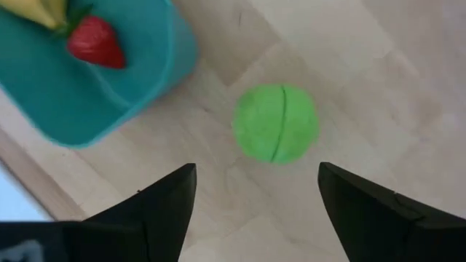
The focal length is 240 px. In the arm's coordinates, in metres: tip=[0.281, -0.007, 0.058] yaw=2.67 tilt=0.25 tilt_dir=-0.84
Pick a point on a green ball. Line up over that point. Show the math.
Green ball: at (275, 123)
Going straight down, the gripper lands at: (261, 153)
Offset right in the image ≈ 0.007 m
Offset up in the image ≈ 0.018 m
Image right, in the arm's axes = (cos(yaw), sin(yaw)) = (cos(2.67), sin(2.67)) = (-0.891, 0.454)
Image up, in the arm's axes = (-sin(yaw), cos(yaw)) = (-0.454, -0.891)
Move = offset right * image right + offset up * image up = 0.007 * (-0.891, 0.454) + 0.018 * (-0.454, -0.891) = (-0.014, -0.013) m
Target = tip + move = (0.281, -0.007) + (-0.014, -0.013) = (0.267, -0.020) m
Length of the move = sqrt((-0.014)^2 + (-0.013)^2) = 0.019 m
Already lined up (within 0.02 m)? 0.019 < 0.02, so yes
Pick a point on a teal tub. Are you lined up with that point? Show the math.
Teal tub: at (87, 86)
Going straight down, the gripper lands at: (261, 153)
Offset right in the image ≈ -0.131 m
Offset up in the image ≈ 0.032 m
Image right, in the arm's axes = (cos(yaw), sin(yaw)) = (cos(2.67), sin(2.67)) = (-0.891, 0.454)
Image up, in the arm's axes = (-sin(yaw), cos(yaw)) = (-0.454, -0.891)
Move = offset right * image right + offset up * image up = -0.131 * (-0.891, 0.454) + 0.032 * (-0.454, -0.891) = (0.102, -0.088) m
Target = tip + move = (0.281, -0.007) + (0.102, -0.088) = (0.383, -0.095) m
Length of the move = sqrt(0.102^2 + (-0.088)^2) = 0.135 m
Lined up (within 0.02 m)? 0.135 >= 0.02, so no
